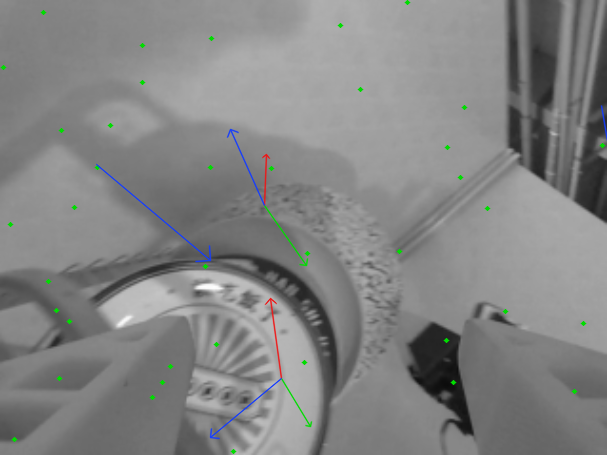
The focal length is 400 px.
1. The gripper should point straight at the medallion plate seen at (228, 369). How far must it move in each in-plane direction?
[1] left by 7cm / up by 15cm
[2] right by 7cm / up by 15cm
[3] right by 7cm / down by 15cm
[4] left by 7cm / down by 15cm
[4] left by 7cm / down by 15cm
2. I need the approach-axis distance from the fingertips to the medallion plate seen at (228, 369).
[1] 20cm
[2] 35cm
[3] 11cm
[3] 11cm
